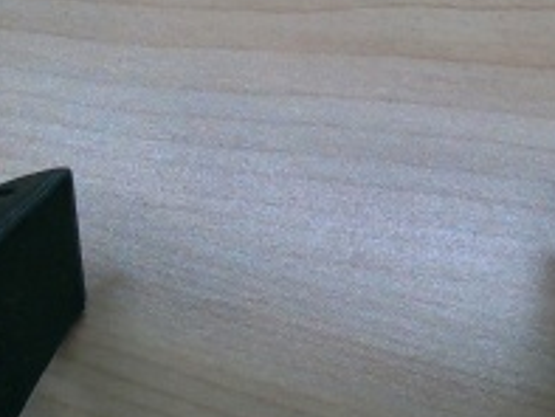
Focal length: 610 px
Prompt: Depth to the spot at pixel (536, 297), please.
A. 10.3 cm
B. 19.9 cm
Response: A

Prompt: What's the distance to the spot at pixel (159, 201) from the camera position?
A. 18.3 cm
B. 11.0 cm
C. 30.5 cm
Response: B

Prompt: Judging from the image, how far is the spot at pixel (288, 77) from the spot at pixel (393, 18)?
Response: 2.7 cm.

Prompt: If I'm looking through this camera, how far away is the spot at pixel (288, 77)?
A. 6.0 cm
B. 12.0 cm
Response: B

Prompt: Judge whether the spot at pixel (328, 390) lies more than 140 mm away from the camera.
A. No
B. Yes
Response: A

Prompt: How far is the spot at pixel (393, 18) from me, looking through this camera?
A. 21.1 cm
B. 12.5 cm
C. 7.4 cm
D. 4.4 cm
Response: B

